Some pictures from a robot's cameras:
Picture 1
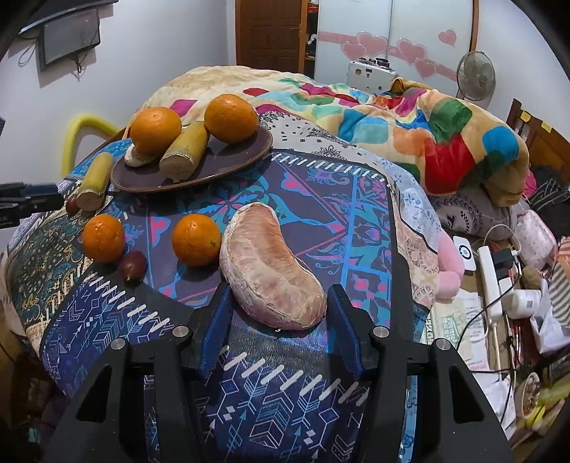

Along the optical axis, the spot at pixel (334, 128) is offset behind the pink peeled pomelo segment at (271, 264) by 315 mm.
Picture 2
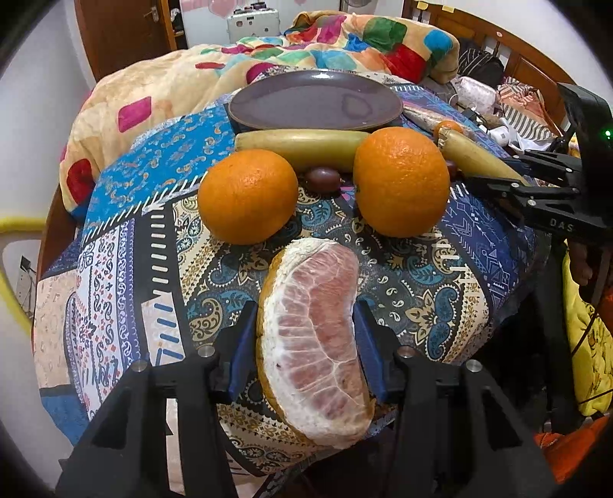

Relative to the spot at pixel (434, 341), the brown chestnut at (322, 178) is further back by 50 mm.
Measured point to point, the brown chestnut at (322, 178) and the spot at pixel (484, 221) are 136 mm apart.
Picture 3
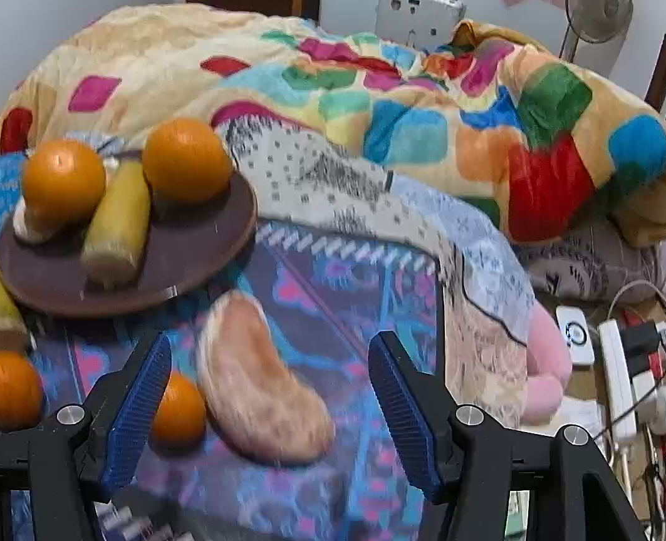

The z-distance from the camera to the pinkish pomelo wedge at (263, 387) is 167 mm.
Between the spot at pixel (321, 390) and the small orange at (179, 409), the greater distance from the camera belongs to the spot at pixel (321, 390).
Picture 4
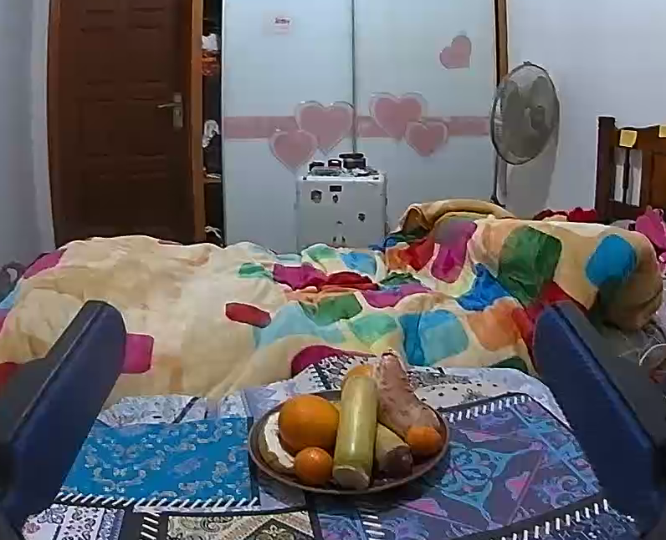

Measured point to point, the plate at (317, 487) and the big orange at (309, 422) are 62 mm apart.
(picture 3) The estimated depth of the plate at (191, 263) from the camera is 224 mm.
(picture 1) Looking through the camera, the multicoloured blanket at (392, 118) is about 488 mm away.
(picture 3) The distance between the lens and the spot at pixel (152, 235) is 243 mm.
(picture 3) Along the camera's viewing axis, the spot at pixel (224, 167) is 252 mm out.
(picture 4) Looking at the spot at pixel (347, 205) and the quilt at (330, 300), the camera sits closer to the quilt at (330, 300).
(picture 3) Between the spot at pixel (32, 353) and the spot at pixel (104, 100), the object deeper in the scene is the spot at pixel (104, 100).
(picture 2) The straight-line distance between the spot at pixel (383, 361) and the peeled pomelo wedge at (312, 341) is 35 mm.
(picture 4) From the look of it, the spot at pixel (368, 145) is 2323 mm from the camera.
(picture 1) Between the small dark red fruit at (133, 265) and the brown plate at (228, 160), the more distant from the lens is the brown plate.
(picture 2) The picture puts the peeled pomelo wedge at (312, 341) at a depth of 97 mm.
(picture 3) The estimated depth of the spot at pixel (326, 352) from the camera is 206 mm.
